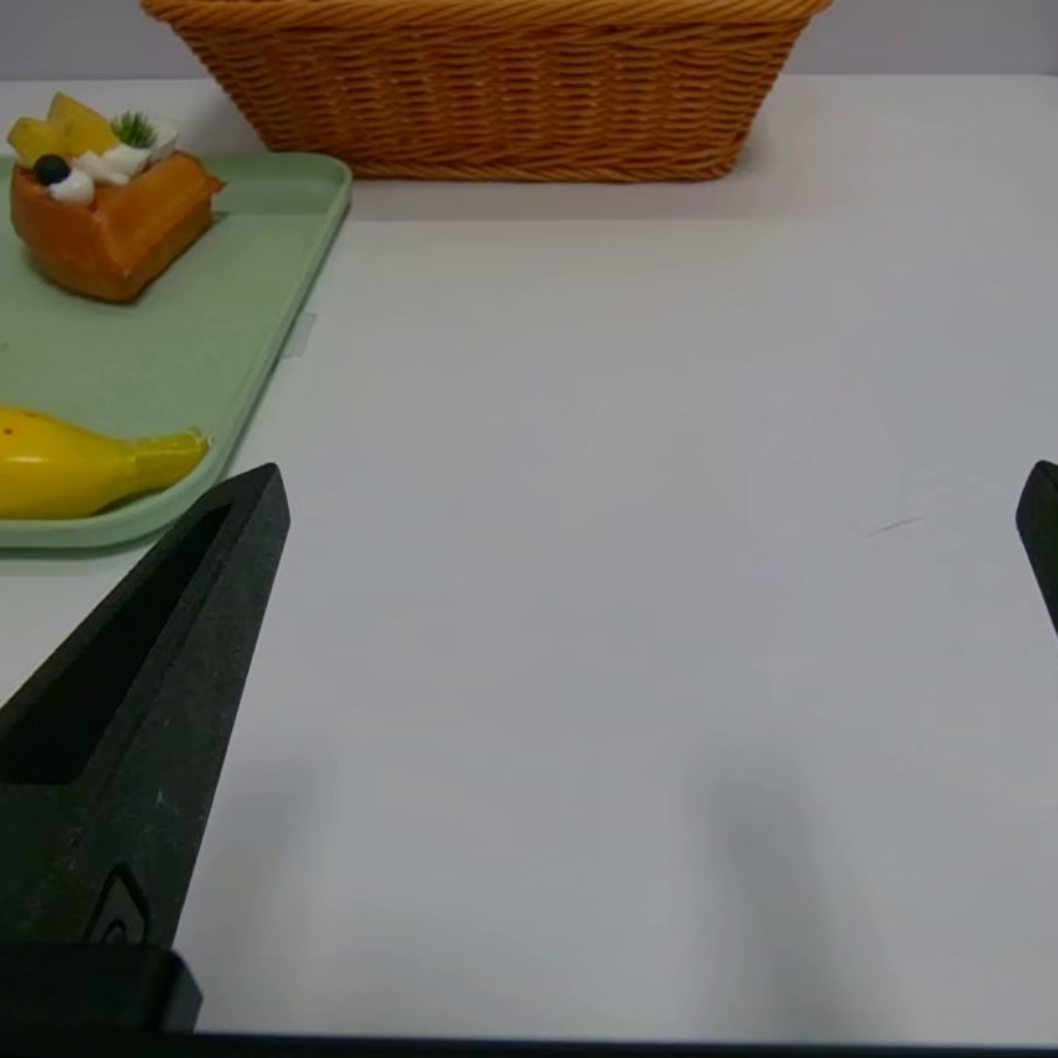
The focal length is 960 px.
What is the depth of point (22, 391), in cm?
32.6
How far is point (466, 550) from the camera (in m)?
0.27
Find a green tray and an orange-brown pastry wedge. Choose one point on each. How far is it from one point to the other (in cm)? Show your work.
Green tray: pixel (152, 365), depth ≈ 33.7 cm
Orange-brown pastry wedge: pixel (106, 244), depth ≈ 35.0 cm
Gap in the image plane ≈ 5.2 cm
Depth gap = 35.0 - 33.7 = 1.3 cm
Distance = √(gap in the image plane² + depth gap²) = √(5.2² + 1.3²) = 5.4 cm
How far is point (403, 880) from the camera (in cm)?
19.5
